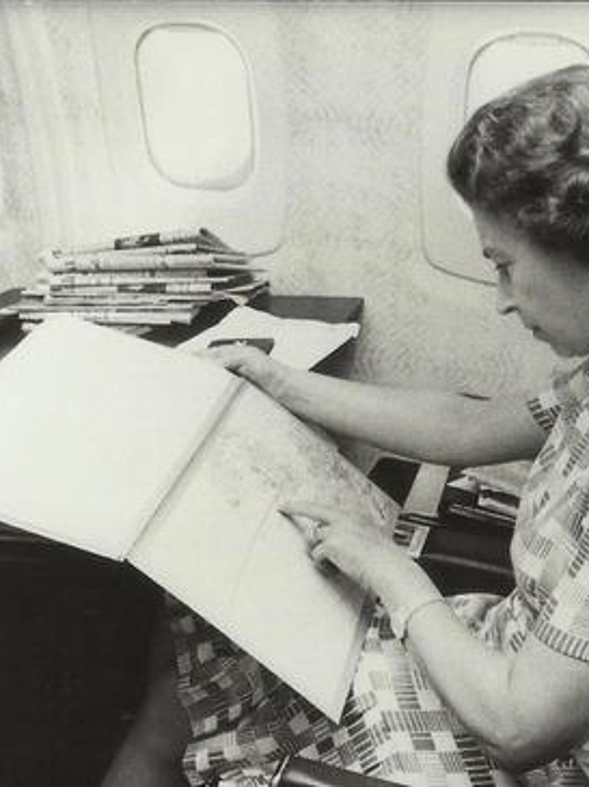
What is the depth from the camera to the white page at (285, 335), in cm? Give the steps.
Opposite edges: (178, 348), (359, 324)
True size across the view: about 33.1 cm
Apparent size = sqrt((359 - 178)^2 + (348 - 324)^2) = 183 px
Focal length: about 890 px
Depth = focal length * true size / apparent size = 890 * 33.1 / 183 = 161.0 cm
